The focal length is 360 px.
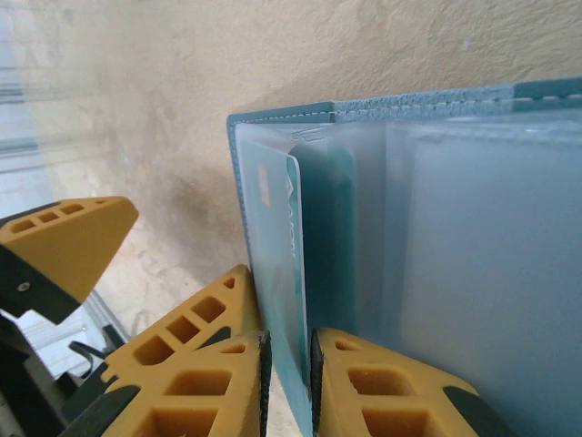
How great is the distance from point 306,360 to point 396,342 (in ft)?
0.078

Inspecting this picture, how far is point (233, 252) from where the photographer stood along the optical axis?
16.4cm

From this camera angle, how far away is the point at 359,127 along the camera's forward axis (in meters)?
0.080

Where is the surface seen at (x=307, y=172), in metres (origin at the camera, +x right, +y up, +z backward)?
(0.005, 0.010, -0.085)

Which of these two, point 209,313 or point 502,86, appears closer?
point 502,86

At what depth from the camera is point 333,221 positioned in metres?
0.089

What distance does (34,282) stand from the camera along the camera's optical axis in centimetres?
18.0

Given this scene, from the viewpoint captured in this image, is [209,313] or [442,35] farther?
[209,313]

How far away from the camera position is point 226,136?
0.141m

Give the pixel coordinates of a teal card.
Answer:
[293, 264]

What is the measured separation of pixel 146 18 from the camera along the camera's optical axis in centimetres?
16.2

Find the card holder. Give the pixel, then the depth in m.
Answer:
[300,114], 0.108 m

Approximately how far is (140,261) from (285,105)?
0.213 meters

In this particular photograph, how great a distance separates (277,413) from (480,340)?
13.5 cm

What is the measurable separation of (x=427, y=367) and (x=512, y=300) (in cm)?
2.0

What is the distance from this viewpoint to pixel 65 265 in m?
0.189

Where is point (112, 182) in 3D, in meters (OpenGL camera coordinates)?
(-0.135, 0.026, -0.273)

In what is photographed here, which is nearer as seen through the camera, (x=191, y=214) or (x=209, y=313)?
(x=209, y=313)

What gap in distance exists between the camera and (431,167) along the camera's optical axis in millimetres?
73
